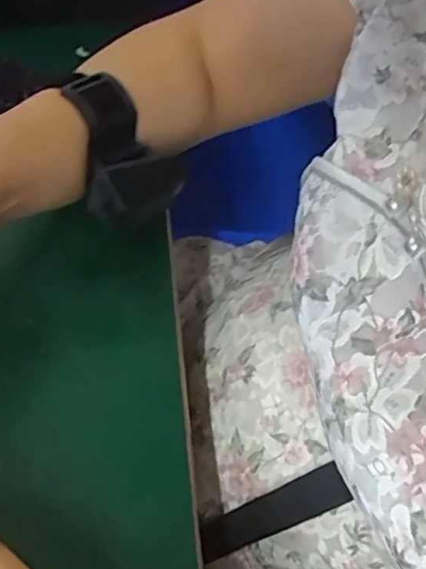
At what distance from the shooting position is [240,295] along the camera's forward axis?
1.399 ft

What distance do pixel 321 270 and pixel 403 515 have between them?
4.42 inches

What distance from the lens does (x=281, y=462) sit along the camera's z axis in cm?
34.4

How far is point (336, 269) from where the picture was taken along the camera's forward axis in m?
0.277

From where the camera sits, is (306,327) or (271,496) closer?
(306,327)

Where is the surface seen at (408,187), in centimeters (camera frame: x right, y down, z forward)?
(7.7, -3.8, 25.6)

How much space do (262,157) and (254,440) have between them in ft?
1.303

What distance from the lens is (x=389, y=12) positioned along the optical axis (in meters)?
0.264

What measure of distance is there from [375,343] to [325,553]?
0.503 ft

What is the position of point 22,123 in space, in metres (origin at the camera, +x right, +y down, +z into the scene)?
(-0.102, -0.085, 0.305)

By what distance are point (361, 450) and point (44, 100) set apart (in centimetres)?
24.1

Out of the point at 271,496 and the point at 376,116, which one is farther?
the point at 271,496

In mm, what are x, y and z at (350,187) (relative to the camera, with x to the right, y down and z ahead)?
(59, -41, 274)

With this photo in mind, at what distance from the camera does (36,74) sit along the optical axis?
0.431 m

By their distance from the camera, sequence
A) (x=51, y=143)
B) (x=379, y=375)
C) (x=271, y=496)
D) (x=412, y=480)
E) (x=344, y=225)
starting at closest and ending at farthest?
(x=412, y=480), (x=379, y=375), (x=344, y=225), (x=51, y=143), (x=271, y=496)

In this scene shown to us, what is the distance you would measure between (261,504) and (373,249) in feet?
0.563

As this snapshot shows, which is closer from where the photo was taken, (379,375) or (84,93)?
(379,375)

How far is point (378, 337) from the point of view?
255 mm

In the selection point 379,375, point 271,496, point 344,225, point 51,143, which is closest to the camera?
point 379,375

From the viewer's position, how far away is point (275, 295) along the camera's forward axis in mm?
395

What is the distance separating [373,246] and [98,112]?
16.5 cm

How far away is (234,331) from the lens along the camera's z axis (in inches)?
15.74

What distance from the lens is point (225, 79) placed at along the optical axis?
0.364 metres
